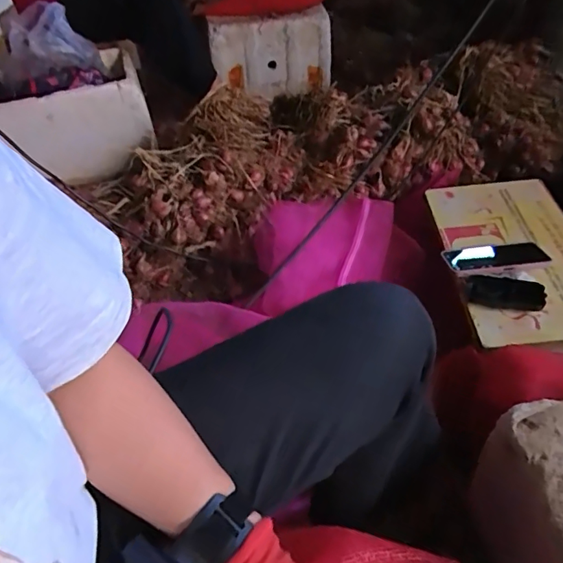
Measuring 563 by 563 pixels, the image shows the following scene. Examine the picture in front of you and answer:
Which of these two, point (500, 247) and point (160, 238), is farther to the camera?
point (160, 238)

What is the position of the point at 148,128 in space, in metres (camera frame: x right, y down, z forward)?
(-0.393, -0.453, 1.478)

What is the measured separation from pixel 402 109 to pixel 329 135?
176mm

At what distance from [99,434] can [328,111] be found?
0.94 m

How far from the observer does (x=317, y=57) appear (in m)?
1.68

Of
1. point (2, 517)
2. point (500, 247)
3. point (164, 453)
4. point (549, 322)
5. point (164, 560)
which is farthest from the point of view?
point (500, 247)

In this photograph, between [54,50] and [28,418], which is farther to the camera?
[54,50]

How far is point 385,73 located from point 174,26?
720mm

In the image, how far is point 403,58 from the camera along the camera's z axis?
1.60 m

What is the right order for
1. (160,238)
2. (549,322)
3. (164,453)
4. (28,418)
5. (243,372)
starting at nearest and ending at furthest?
(28,418) < (164,453) < (243,372) < (549,322) < (160,238)

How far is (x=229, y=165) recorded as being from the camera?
3.546ft

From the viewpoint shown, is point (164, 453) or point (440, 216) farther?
point (440, 216)

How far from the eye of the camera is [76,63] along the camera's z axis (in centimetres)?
139.5

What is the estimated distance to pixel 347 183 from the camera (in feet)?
3.68

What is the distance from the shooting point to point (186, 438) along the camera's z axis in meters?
0.38

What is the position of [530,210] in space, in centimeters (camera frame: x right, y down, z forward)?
(48.8, -13.8, 97.0)

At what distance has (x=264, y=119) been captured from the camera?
121.8 centimetres

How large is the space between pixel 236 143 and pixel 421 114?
1.384 feet

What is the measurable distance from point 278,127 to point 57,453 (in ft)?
3.41

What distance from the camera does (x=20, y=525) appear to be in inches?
9.59

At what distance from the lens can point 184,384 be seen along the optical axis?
1.444 feet

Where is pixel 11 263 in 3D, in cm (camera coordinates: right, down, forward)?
(-14.5, -1.0, 26.9)

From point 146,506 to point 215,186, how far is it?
78.9 cm
